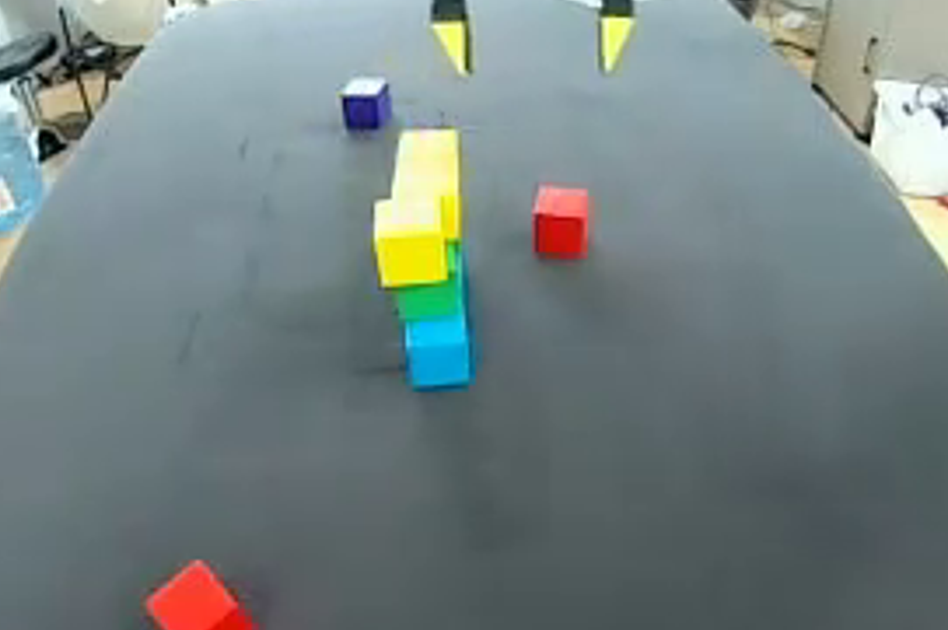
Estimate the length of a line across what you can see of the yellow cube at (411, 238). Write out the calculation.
Actual span ≈ 4.2 cm
Edges: (411, 197), (411, 285)
Span in the image = 285 − 197 = 88 px
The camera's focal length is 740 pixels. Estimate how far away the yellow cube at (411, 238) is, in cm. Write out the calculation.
Distance = focal length × actual span ÷ span in the image = 740 × 4.2 ÷ 88 = 35.3 cm
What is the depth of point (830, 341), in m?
0.392
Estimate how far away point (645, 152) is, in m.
0.520
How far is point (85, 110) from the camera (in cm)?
225.7
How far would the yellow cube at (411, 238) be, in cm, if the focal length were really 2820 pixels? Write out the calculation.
Distance = focal length × actual span ÷ span in the image = 2820 × 4.2 ÷ 88 = 134.6 cm
